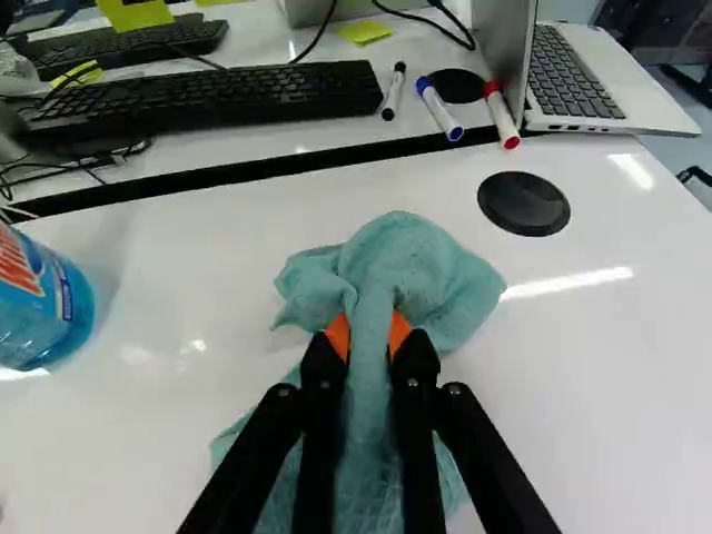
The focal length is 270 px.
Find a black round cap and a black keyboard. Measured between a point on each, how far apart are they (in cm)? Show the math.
Black round cap: at (525, 205), depth ≈ 26.7 cm
Black keyboard: at (270, 94), depth ≈ 32.0 cm
Offset in the image plane ≈ 31.3 cm
Depth offset = 32.0 − 26.7 = 5.3 cm
Straight-line distance = √(offset in the image plane² + depth offset²) = √(31.3² + 5.3²) = 31.7 cm
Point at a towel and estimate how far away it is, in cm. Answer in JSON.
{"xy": [402, 264], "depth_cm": 17.2}
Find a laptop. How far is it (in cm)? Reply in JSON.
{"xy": [567, 77], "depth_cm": 35.5}
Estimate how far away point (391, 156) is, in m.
0.32
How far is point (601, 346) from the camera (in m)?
0.20
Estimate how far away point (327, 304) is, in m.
0.18
